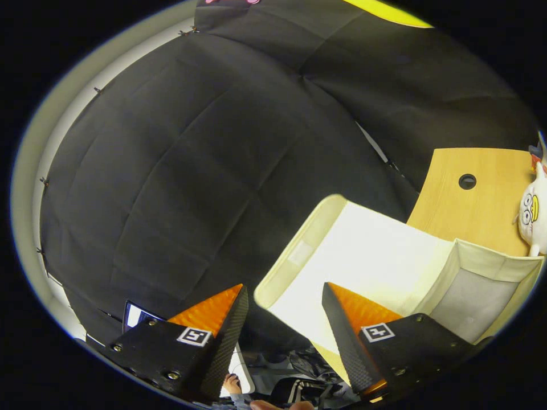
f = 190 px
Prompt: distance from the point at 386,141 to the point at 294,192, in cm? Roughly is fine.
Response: Around 50 centimetres.

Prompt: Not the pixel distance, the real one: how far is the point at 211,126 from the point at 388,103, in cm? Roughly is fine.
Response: Around 66 centimetres.

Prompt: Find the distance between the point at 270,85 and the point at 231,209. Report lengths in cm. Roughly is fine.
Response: Around 62 centimetres.

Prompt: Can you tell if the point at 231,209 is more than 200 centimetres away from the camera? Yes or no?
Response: No.

